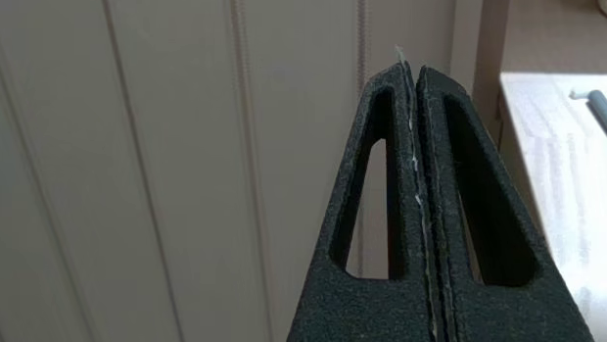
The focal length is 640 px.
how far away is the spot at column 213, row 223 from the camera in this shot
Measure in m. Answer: It's 0.791 meters away.
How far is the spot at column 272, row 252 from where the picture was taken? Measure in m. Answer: Approximately 0.820 meters.
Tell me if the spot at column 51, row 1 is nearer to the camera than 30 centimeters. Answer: no
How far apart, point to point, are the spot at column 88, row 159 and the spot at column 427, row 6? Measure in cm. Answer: About 40.3 centimeters apart.
